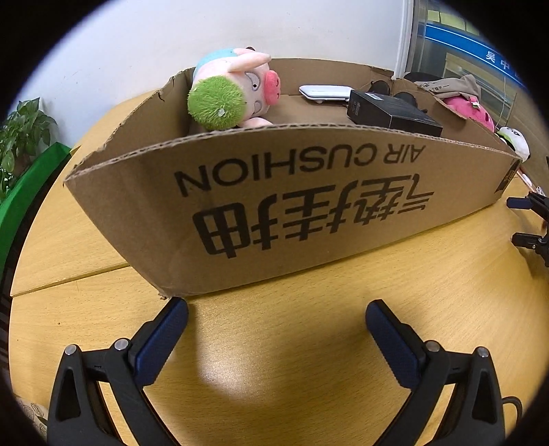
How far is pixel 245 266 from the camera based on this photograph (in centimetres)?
10.3

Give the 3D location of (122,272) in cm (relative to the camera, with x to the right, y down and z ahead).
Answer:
(-11.3, 2.6, 12.4)

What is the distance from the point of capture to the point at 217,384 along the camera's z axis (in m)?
0.09

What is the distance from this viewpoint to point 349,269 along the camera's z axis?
0.440 feet

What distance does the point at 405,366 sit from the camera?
60 mm

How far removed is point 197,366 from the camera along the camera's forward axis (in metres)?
0.10

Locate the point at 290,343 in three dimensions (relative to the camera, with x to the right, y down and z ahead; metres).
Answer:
(0.008, 0.060, 0.107)

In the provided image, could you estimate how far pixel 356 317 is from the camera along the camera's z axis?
0.12 meters

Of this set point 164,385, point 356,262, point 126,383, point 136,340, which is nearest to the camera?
point 126,383

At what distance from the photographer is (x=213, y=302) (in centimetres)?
12.1

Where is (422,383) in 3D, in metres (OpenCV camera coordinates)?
(0.048, 0.048, 0.043)

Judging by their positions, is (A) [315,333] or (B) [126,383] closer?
(B) [126,383]

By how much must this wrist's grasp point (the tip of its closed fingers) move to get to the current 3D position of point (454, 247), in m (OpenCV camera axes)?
(0.163, -0.025, 0.010)

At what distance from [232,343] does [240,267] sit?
0.150 ft

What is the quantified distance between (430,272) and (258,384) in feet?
0.47

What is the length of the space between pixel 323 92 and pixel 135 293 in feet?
1.15

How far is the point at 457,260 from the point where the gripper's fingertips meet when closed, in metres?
0.16

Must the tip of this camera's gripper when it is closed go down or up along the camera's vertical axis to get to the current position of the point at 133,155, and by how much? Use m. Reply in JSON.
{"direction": "up", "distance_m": 0.055}

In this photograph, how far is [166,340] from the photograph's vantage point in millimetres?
81

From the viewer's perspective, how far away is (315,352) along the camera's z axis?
0.10 metres

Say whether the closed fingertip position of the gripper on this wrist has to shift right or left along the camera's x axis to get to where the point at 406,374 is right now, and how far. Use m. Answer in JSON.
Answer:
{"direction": "right", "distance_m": 0.051}

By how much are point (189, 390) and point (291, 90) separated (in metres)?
0.41

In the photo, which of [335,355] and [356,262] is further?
[356,262]

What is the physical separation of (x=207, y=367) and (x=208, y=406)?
0.02 m

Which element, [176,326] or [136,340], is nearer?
[136,340]

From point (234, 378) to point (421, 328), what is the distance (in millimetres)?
121

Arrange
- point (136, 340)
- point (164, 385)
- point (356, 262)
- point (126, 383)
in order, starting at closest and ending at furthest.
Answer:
point (126, 383) → point (136, 340) → point (164, 385) → point (356, 262)
